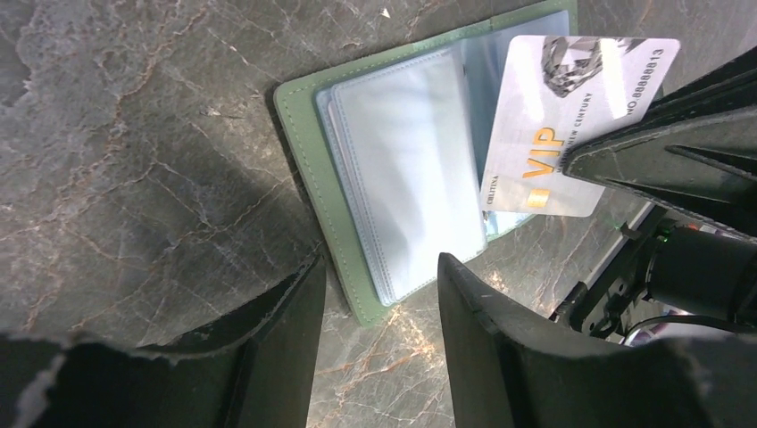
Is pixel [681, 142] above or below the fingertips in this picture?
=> Above
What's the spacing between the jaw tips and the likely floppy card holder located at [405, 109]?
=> About 0.060 metres
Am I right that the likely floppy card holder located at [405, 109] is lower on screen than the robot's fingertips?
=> No
